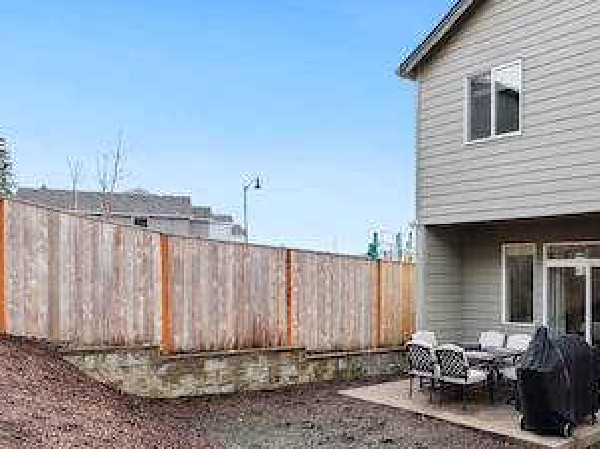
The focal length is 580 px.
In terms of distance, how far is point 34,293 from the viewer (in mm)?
8489

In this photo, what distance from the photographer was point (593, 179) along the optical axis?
22.9ft

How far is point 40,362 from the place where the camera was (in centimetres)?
757

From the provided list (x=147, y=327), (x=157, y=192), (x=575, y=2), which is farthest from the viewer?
(x=157, y=192)

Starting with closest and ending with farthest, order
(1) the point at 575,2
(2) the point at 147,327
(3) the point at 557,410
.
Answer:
(3) the point at 557,410 → (1) the point at 575,2 → (2) the point at 147,327

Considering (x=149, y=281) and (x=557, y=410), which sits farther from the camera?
(x=149, y=281)

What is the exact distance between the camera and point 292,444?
6837mm

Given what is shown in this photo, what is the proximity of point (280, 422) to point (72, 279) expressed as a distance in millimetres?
3439

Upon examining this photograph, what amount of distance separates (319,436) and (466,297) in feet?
14.4

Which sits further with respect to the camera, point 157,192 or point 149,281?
point 157,192

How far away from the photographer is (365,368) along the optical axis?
10824mm

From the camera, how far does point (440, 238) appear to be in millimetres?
10134

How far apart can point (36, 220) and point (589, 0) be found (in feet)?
25.9

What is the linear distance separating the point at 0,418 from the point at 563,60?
7453 mm

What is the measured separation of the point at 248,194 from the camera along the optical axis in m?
32.3

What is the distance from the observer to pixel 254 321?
397 inches

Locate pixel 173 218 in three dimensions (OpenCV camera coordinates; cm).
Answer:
(-722, -34, 3759)

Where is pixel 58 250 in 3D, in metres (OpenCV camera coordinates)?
(-3.09, 0.35, 8.64)

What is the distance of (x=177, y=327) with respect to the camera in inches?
371

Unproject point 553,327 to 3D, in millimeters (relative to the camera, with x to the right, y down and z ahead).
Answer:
(4093, 1677, 8671)

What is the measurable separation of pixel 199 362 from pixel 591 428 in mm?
5791

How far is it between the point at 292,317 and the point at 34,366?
165 inches
